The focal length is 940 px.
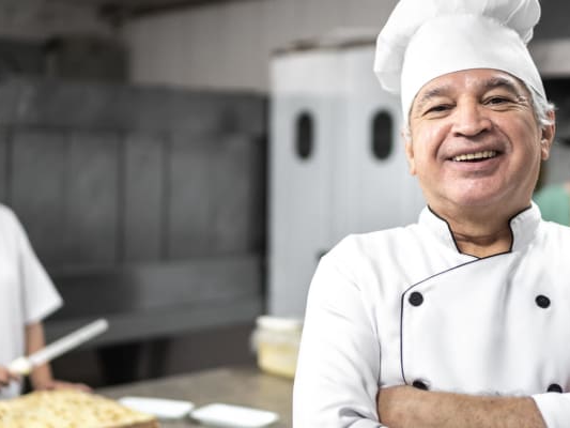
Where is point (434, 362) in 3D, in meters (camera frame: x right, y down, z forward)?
(0.18, 0.18, 1.14)

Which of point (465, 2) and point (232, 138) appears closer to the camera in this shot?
point (465, 2)

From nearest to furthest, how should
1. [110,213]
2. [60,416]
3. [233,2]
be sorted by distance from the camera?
[60,416] → [110,213] → [233,2]

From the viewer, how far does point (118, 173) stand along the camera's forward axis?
10.5 ft

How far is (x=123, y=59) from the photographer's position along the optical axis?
196 inches

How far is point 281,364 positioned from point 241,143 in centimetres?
156

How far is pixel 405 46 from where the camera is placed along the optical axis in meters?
1.23

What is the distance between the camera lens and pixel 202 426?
178 cm

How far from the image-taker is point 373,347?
116 cm

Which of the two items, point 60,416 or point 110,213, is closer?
point 60,416

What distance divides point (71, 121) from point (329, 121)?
2.93 feet

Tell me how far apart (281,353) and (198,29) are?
9.10 ft

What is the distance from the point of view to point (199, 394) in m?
2.02

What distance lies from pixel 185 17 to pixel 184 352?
187cm

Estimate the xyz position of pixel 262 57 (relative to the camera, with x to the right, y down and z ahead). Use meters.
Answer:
(-0.10, -0.71, 4.28)

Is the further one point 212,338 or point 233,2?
point 233,2

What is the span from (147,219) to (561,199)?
159 centimetres

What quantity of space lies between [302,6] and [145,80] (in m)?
1.16

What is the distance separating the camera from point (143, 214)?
10.8 feet

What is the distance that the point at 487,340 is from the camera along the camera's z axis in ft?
3.71

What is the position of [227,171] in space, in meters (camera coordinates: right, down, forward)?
(-0.22, -0.16, 3.55)

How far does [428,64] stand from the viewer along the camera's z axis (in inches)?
44.5

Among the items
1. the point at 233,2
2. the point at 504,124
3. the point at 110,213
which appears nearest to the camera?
the point at 504,124
